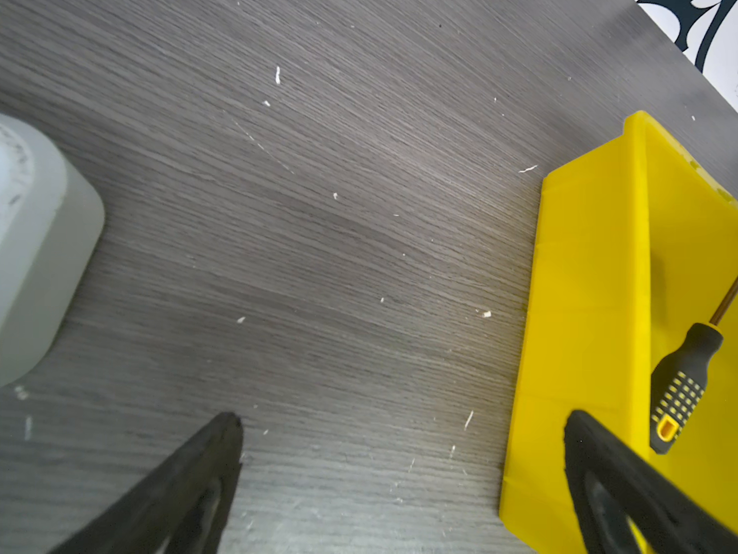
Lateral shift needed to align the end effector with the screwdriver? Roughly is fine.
It comes to 18 cm right.
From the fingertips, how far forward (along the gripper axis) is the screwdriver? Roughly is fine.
9 cm.
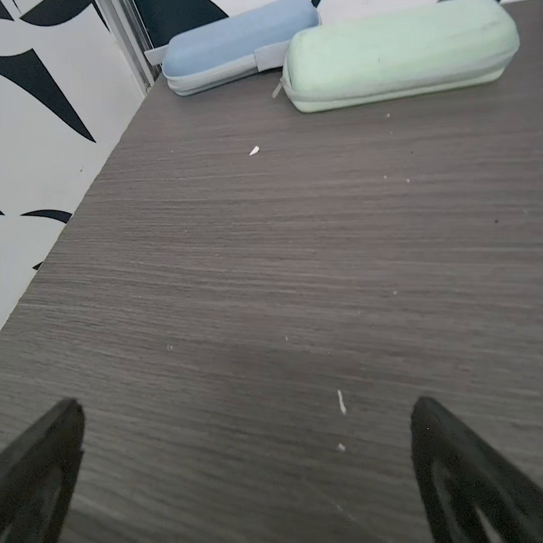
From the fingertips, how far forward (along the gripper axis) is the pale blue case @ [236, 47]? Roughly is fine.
35 cm.
